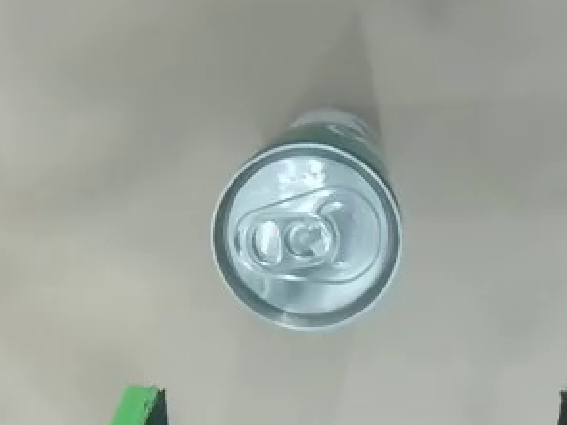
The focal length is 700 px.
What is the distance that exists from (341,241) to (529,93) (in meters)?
0.158

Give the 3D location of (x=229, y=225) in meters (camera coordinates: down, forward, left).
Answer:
(0.004, 0.189, 0.015)

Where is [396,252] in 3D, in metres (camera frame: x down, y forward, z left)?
(0.011, 0.184, -0.030)

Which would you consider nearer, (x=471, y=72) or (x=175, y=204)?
(x=471, y=72)

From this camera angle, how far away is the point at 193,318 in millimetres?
337

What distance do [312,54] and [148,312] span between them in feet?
0.484

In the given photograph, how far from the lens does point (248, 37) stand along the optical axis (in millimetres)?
304

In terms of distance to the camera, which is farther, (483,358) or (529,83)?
(483,358)

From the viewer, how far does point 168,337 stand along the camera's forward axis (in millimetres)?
341

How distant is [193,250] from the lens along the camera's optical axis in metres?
0.329

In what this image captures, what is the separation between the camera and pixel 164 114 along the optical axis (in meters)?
0.316

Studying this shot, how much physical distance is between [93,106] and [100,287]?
89 mm

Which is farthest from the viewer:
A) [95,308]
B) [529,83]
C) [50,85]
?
[95,308]

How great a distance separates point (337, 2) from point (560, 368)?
20.6cm

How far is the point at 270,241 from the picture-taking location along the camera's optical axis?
0.187 meters

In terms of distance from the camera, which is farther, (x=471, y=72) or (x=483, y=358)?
(x=483, y=358)

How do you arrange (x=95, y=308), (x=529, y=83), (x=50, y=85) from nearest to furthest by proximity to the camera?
(x=529, y=83) < (x=50, y=85) < (x=95, y=308)

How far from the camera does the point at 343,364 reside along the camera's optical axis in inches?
13.15

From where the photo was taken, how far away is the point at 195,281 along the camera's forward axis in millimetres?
333

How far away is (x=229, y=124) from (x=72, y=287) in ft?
0.383

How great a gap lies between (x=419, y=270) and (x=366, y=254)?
14.1 cm

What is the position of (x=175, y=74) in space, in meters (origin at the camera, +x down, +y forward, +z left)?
(-0.063, 0.312, 0.049)

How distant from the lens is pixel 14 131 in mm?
326
